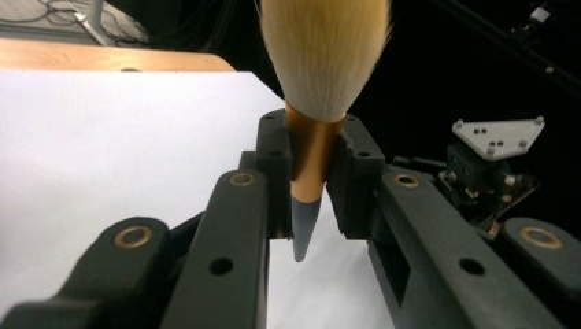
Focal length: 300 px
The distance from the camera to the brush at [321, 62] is 0.078 meters.
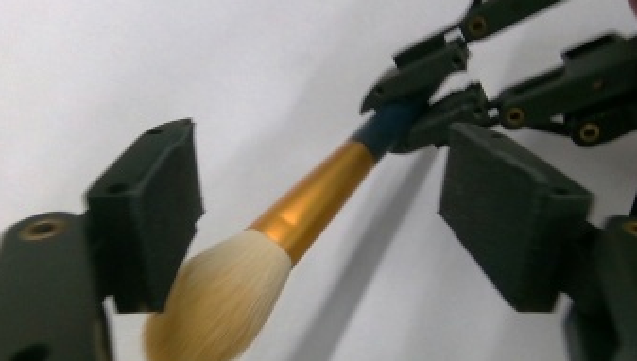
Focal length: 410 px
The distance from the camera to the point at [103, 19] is 0.243 meters.
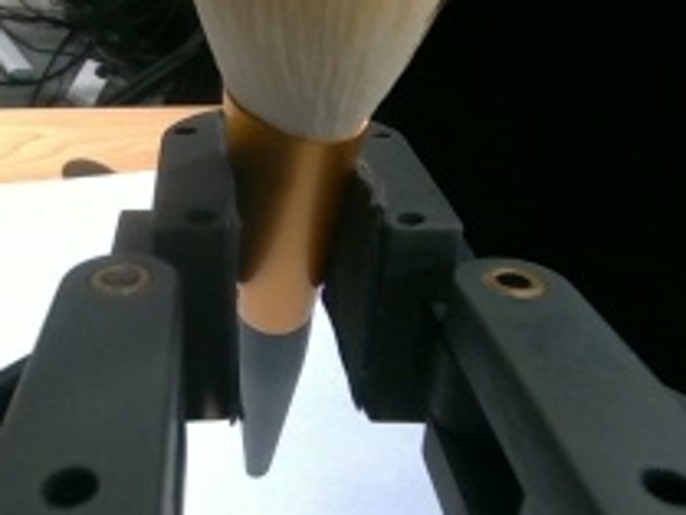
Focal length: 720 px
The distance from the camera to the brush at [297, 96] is 0.088 meters.
